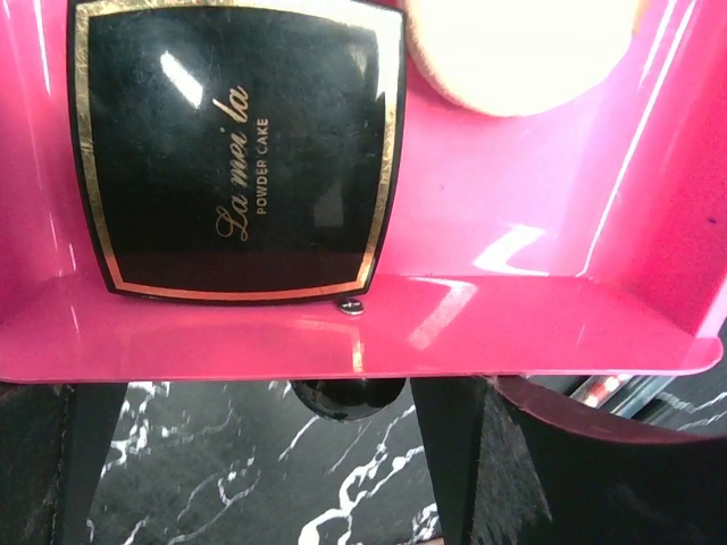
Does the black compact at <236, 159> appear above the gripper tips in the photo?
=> yes
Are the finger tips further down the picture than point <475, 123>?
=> yes
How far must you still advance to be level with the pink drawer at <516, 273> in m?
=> 0.006
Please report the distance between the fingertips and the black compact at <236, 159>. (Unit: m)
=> 0.065
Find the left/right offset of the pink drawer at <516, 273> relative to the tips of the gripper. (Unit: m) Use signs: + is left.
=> -0.070
